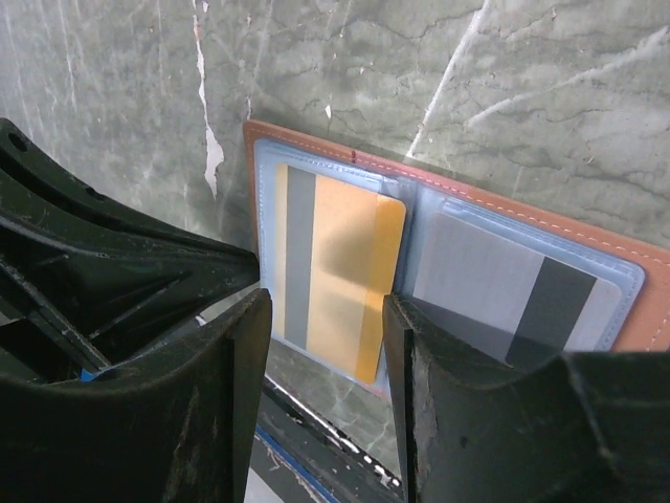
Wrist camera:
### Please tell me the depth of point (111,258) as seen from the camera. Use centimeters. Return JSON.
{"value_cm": 16}

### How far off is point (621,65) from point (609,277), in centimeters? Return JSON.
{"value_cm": 5}

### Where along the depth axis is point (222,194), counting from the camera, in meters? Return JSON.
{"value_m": 0.22}

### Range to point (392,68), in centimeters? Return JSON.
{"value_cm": 13}

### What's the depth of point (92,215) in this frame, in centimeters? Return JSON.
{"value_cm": 17}

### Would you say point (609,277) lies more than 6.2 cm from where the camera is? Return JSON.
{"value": true}

